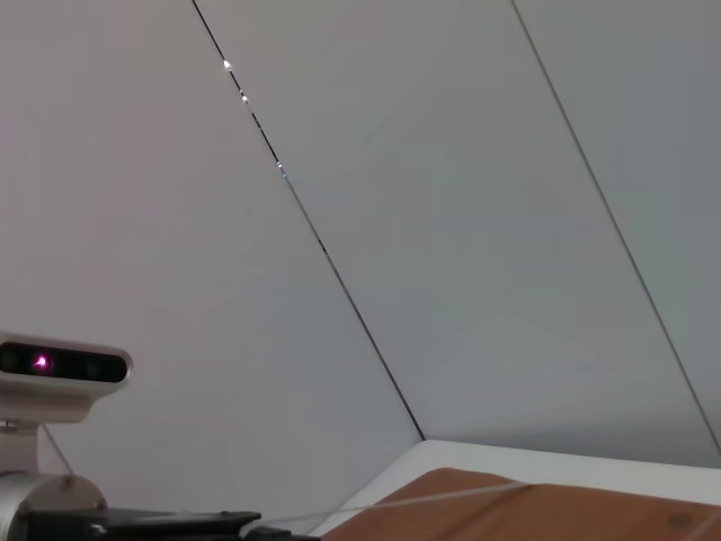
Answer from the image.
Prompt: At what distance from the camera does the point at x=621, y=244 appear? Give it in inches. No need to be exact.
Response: 25

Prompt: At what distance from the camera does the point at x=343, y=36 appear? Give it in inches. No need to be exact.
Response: 30

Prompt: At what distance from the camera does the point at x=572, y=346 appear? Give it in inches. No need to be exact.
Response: 29

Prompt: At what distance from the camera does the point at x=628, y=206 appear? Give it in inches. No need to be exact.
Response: 24

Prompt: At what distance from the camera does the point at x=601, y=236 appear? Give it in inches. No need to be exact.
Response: 25

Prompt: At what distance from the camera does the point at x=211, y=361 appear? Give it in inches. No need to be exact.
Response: 35

